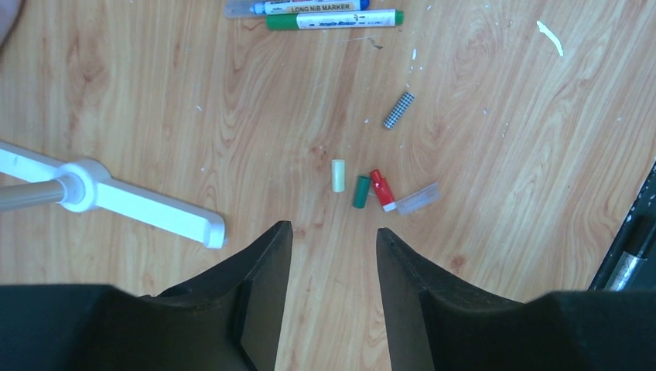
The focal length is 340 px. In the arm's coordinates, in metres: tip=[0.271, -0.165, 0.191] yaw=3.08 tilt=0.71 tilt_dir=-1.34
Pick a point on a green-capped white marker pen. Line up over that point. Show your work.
Green-capped white marker pen: pixel (388, 17)
Where the gripper would land: (378, 174)
Gap right in the picture ≈ 0.004 m
Gap up in the picture ≈ 0.134 m
Picture right, in the arm's axes = (cos(yaw), sin(yaw)) = (cos(3.08), sin(3.08)) = (-0.998, 0.062)
Picture up, in the arm's axes = (-sin(yaw), cos(yaw)) = (-0.062, -0.998)
Move = gap right × picture right + gap up × picture up = 0.004 × (-0.998, 0.062) + 0.134 × (-0.062, -0.998) = (-0.012, -0.133) m
Target = tip + move = (0.271, -0.165) + (-0.012, -0.133) = (0.259, -0.298) m
Length of the move = √((-0.012)² + (-0.133)²) = 0.134 m
Already lined up (within 0.02 m)? 0.134 ≥ 0.02, so no
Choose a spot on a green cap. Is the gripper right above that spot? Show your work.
Green cap: pixel (281, 22)
Where the gripper would land: (378, 174)
Gap right in the picture ≈ -0.092 m
Gap up in the picture ≈ 0.135 m
Picture right, in the arm's axes = (cos(yaw), sin(yaw)) = (cos(3.08), sin(3.08)) = (-0.998, 0.062)
Picture up, in the arm's axes = (-sin(yaw), cos(yaw)) = (-0.062, -0.998)
Move = gap right × picture right + gap up × picture up = -0.092 × (-0.998, 0.062) + 0.135 × (-0.062, -0.998) = (0.083, -0.140) m
Target = tip + move = (0.271, -0.165) + (0.083, -0.140) = (0.354, -0.305) m
Length of the move = √(0.083² + (-0.140)²) = 0.163 m
Lined up (within 0.02 m)? 0.163 ≥ 0.02, so no
